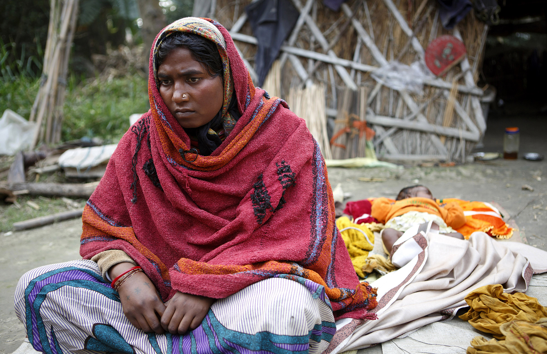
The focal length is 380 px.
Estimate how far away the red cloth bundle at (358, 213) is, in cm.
319.1
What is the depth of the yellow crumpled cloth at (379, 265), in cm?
228.3
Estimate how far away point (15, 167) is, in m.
4.699
